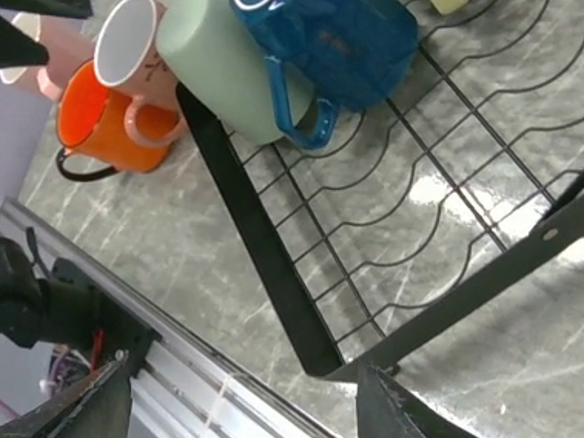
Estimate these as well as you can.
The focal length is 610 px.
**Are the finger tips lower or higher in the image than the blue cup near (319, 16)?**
lower

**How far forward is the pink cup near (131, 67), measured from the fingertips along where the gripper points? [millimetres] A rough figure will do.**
about 410 mm

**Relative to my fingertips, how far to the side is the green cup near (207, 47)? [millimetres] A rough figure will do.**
33 mm left

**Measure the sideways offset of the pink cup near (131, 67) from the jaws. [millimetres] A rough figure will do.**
111 mm left

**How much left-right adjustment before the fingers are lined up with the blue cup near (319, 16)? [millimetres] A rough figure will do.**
36 mm right

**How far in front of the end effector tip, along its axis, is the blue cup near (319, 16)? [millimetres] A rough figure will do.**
about 270 mm

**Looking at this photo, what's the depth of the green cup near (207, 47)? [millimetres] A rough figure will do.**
about 391 mm

